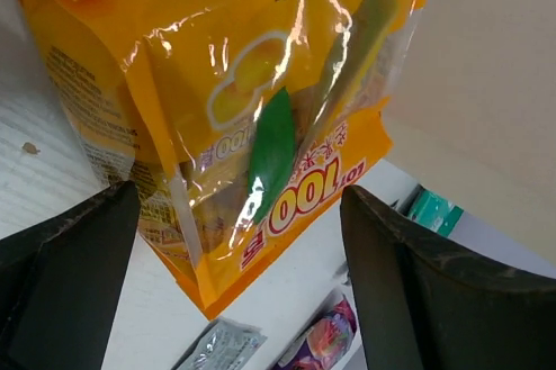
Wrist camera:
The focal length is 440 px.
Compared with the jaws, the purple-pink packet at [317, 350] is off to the right.
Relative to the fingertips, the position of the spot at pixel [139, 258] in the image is lower.
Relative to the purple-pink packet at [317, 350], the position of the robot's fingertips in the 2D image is higher.
